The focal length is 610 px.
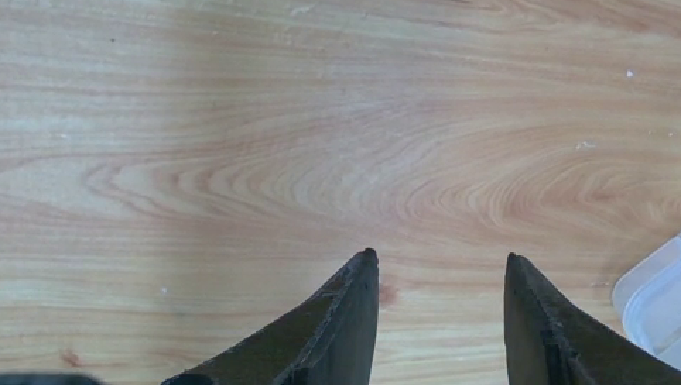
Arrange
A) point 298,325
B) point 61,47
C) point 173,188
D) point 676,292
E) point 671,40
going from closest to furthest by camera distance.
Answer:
point 298,325 < point 61,47 < point 173,188 < point 671,40 < point 676,292

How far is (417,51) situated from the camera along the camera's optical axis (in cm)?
25.2

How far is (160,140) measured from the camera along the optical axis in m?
0.243

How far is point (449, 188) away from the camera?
0.280 metres

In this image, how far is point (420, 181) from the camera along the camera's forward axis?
27.5cm

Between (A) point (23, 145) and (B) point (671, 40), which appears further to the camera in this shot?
(B) point (671, 40)

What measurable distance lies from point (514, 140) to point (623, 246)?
0.103 meters

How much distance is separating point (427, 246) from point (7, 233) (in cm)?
16.8

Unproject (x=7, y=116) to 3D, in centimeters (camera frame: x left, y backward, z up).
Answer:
(11.2, -22.9, 2.6)

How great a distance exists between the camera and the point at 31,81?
8.91 inches

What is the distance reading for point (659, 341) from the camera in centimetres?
35.9

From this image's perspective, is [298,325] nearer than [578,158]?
Yes

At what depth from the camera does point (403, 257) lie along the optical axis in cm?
28.9

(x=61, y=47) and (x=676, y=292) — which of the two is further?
(x=676, y=292)

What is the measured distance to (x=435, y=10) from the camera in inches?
9.70

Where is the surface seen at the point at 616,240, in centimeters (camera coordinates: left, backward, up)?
(-15.2, -31.8, -2.7)

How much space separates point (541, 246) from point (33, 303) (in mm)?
227

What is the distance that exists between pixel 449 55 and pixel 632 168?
0.125m

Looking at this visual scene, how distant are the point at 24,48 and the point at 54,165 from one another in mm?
42

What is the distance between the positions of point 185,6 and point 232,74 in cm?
2.8

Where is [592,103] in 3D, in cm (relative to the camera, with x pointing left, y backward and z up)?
(-12.2, -28.1, 4.3)

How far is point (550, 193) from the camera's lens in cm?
29.5

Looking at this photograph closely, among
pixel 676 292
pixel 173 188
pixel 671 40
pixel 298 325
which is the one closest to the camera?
pixel 298 325
